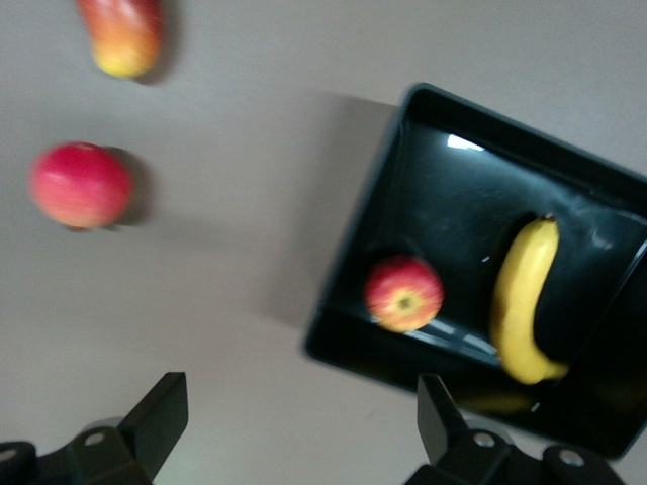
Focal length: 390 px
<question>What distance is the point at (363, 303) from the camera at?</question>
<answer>about 17.2 inches</answer>
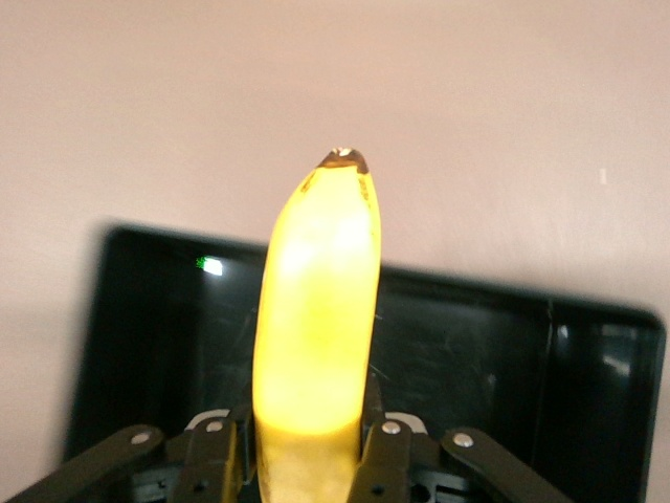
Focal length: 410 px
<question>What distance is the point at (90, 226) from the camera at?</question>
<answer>about 12.7 inches</answer>
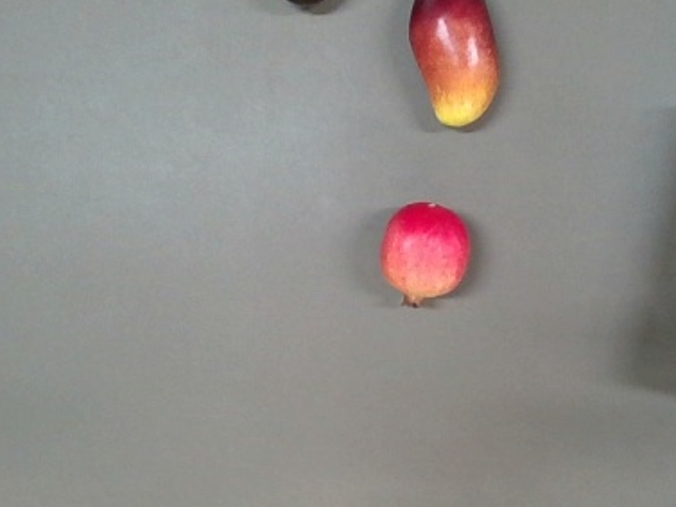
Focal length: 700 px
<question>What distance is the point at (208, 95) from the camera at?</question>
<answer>about 24.9 inches</answer>
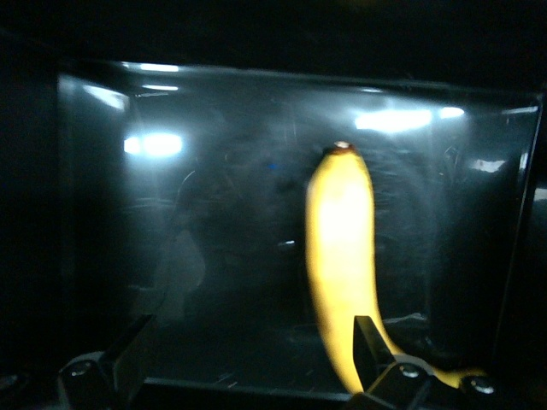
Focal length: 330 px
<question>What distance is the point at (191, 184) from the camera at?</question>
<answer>about 8.5 inches</answer>
